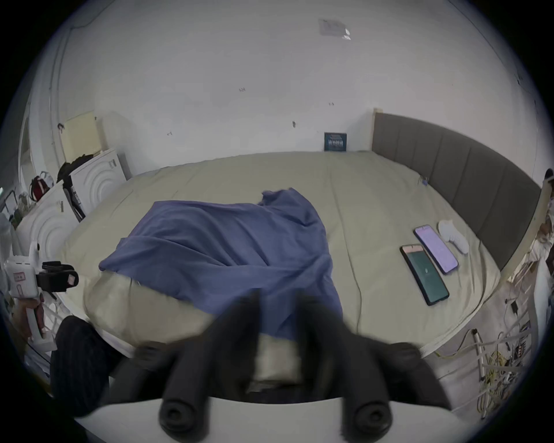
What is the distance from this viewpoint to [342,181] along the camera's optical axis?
0.590 meters

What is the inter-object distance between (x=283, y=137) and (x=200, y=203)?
85.9 centimetres

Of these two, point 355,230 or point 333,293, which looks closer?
point 333,293

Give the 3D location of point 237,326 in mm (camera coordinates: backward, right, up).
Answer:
(-66, -19, -49)

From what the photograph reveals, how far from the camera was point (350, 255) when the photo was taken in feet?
1.079

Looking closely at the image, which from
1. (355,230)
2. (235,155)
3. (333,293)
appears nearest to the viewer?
(333,293)

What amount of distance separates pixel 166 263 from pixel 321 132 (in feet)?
3.901

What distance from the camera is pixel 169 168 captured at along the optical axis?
3.283 ft

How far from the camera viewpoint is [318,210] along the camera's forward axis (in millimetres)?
457

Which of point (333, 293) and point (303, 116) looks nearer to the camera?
point (333, 293)

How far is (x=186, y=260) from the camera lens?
0.308m

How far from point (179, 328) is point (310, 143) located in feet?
4.056

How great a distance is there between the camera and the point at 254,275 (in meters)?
0.279

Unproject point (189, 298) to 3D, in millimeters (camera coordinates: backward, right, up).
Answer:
(-252, -161, -140)

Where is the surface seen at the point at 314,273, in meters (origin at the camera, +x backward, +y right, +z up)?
(-0.282, 0.067, -0.093)

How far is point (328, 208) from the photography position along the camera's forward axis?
0.461m

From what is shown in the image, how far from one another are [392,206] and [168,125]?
4.964 feet

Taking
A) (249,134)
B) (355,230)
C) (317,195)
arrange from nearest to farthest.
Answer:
(355,230)
(317,195)
(249,134)

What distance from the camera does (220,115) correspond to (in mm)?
962

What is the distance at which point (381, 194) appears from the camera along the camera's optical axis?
0.498 m

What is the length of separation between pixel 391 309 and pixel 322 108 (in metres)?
1.192

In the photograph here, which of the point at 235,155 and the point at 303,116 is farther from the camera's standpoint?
the point at 235,155

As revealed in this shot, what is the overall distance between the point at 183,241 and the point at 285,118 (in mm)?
1038
